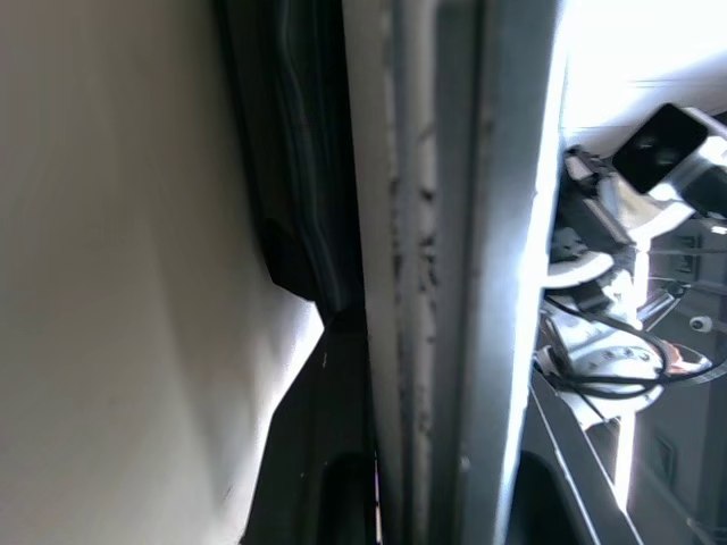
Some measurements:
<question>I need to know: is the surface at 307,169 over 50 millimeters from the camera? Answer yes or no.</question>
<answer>yes</answer>
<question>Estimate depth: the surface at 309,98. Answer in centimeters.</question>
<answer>about 7.1 centimeters</answer>
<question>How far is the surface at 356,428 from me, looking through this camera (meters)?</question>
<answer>about 0.061 meters</answer>
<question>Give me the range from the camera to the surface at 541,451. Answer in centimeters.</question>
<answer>about 6.1 centimeters</answer>
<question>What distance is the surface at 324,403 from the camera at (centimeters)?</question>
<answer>about 6.5 centimeters</answer>
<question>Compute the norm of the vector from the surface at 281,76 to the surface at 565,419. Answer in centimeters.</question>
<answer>about 6.8 centimeters</answer>
